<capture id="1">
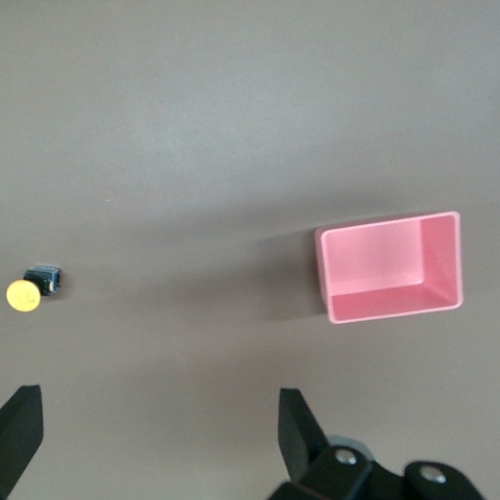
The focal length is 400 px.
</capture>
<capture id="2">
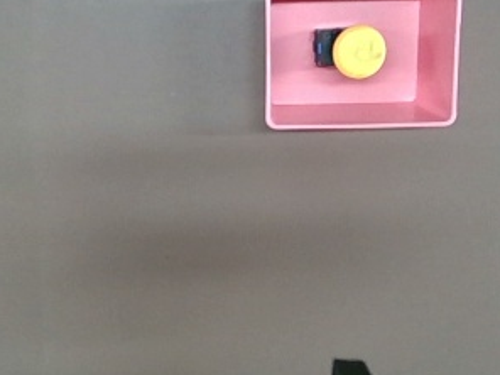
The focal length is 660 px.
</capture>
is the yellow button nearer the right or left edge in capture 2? right
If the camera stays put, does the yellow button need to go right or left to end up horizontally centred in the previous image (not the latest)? right
